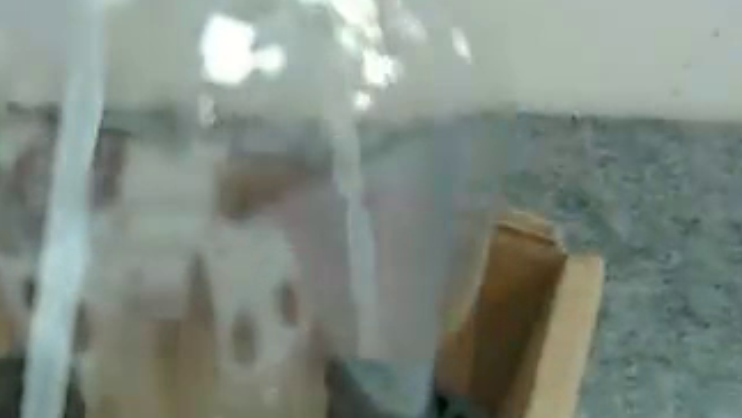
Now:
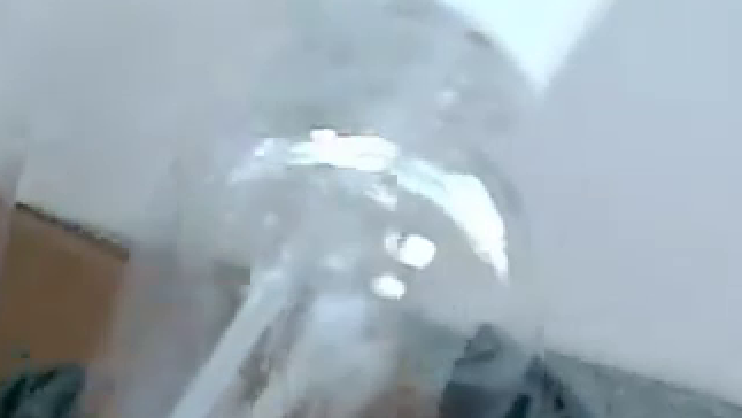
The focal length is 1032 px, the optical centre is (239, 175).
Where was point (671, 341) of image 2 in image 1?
out of view
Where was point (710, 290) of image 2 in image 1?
out of view
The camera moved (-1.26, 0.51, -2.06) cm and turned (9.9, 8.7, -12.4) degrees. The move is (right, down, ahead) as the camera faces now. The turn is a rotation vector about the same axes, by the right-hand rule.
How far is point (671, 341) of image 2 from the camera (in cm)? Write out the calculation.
Same point in image 1: out of view, so can't triangulate
Estimated depth ≈ 29.8 cm
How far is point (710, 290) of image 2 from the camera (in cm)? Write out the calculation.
Same point in image 1: out of view, so can't triangulate
Estimated depth ≈ 29.1 cm
